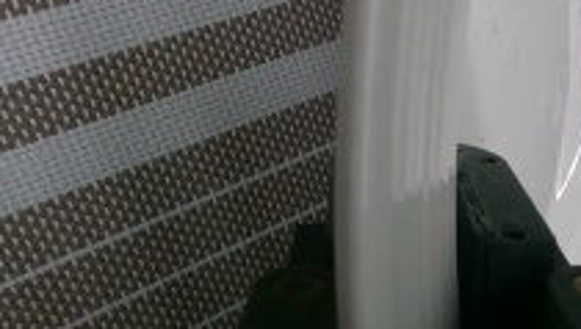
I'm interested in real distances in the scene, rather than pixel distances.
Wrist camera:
**Question:** distance from point (333, 78) to point (17, 239)? Round it. Write numbers in words.
**Answer:** Seven centimetres.

**Question:** Length of the straight line joining point (327, 142) and point (388, 288)? Round it. Write numbers in words.
**Answer:** Eight centimetres.

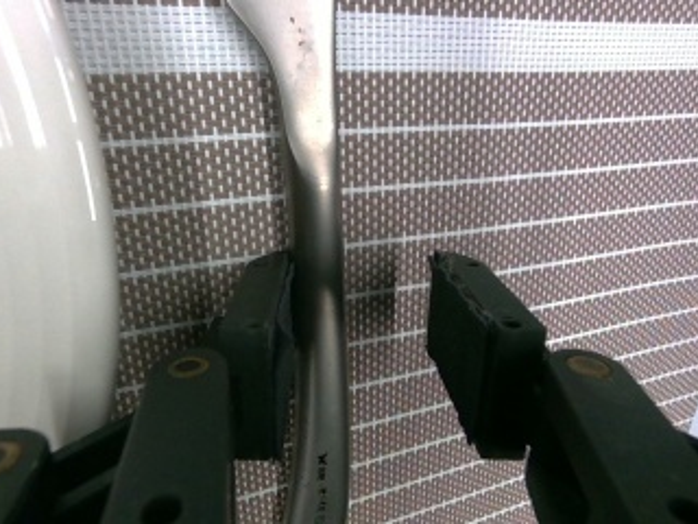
**Question:** distance from point (158, 29) to point (472, 359)? Round it. Write numbers in words.
**Answer:** Eight centimetres.

**Question:** Length of the straight line joining point (129, 426) and point (614, 271)? Round it. Write numbers in words.
**Answer:** Fourteen centimetres.

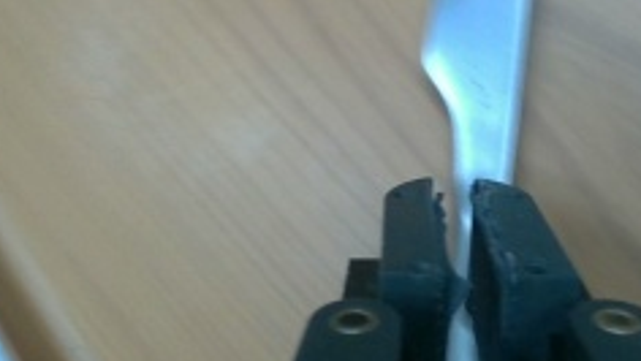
**Question:** distance from point (457, 245) to point (61, 356)? Round it. Write numbers in words.
**Answer:** Eleven centimetres.

**Question:** Length of the straight line joining point (55, 12) and point (501, 50)? Round it. Write numbers in words.
**Answer:** Thirteen centimetres.

